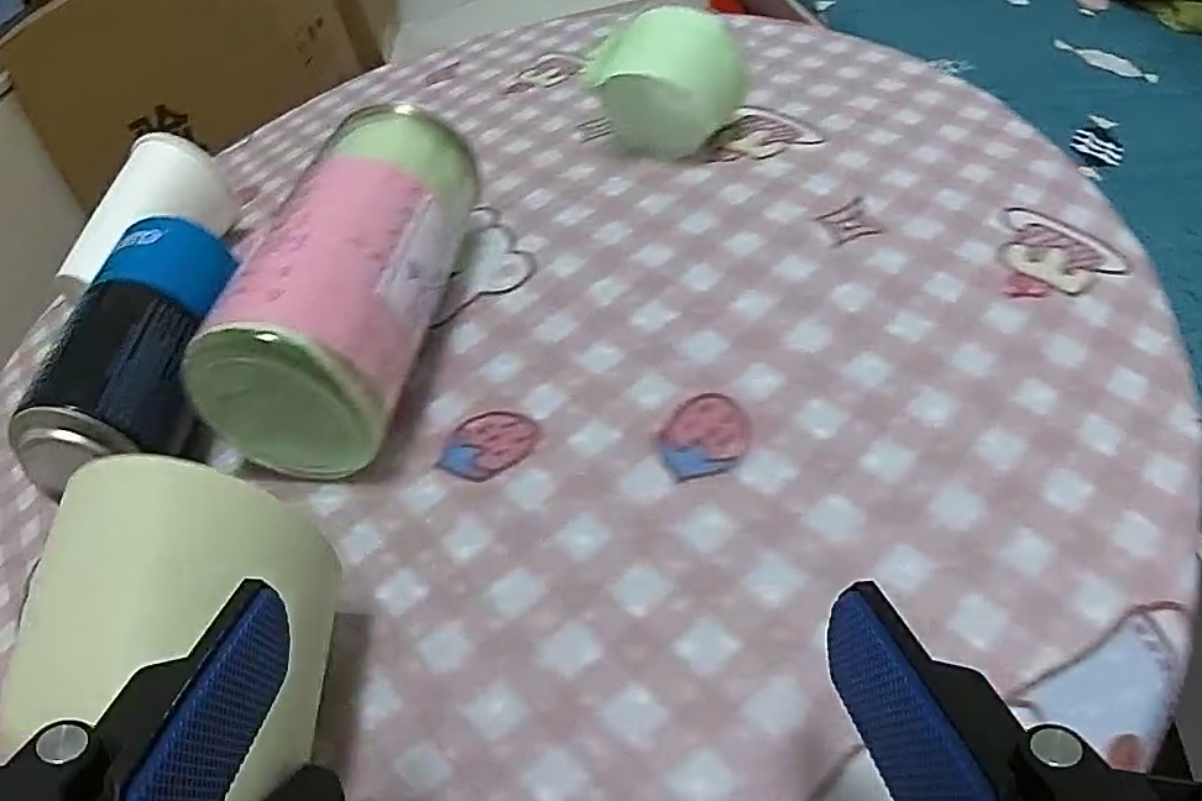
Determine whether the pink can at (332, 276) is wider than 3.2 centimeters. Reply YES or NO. YES.
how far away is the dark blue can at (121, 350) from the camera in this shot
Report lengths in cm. 23.4 centimeters.
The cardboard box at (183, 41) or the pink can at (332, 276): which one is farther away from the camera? The cardboard box.
